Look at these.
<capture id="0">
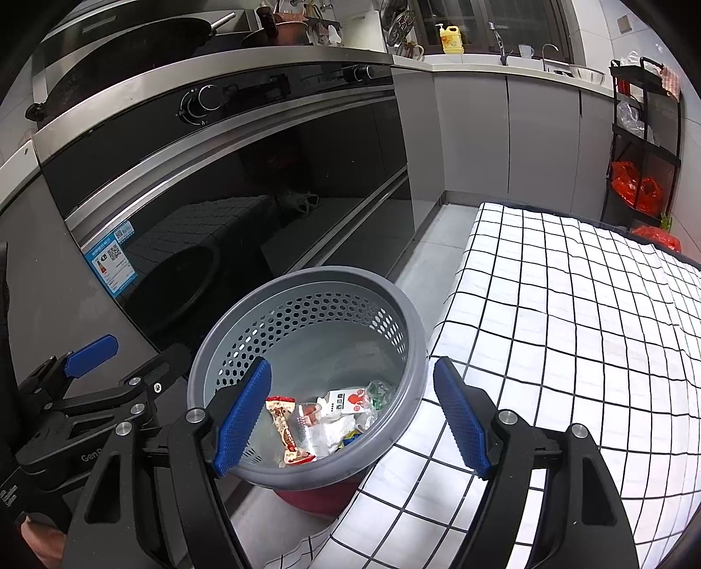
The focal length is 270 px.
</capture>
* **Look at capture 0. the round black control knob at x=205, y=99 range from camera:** 22.7cm
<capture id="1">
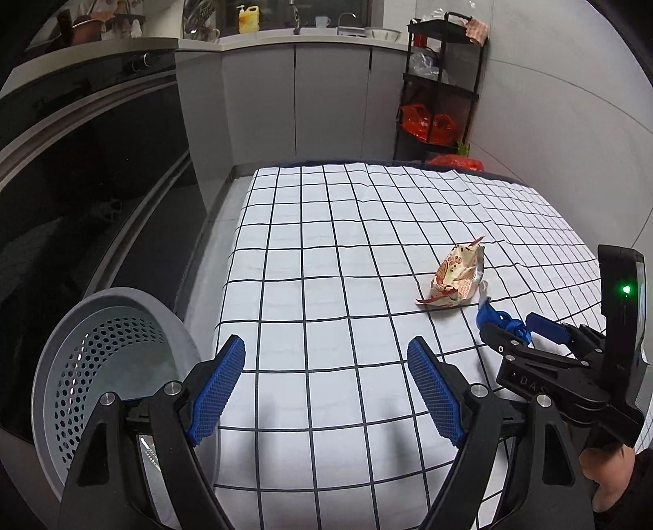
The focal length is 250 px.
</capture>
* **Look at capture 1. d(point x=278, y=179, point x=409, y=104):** 104.9cm
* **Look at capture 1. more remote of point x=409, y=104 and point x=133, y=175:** point x=409, y=104
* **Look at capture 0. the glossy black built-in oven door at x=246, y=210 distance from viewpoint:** 37.8cm
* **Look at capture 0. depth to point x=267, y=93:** 33.2cm
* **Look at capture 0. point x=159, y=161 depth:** 23.4cm
